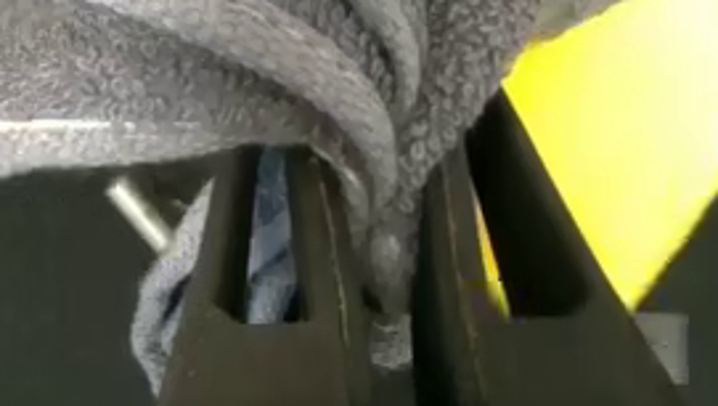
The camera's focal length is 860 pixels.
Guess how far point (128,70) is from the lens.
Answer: It's roughly 3.9 in from the lens.
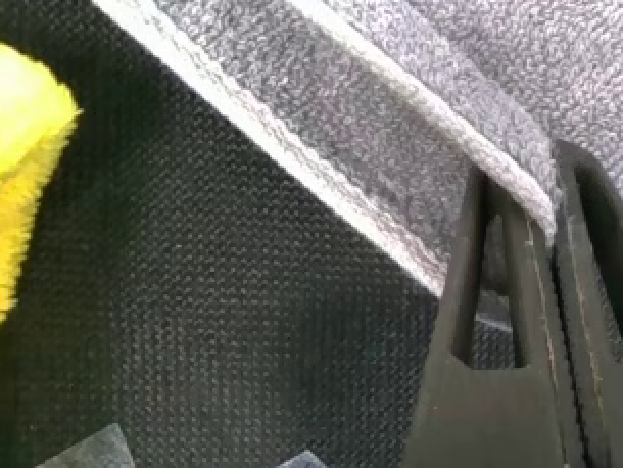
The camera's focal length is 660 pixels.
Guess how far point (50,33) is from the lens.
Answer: It's roughly 4.5 in from the lens.
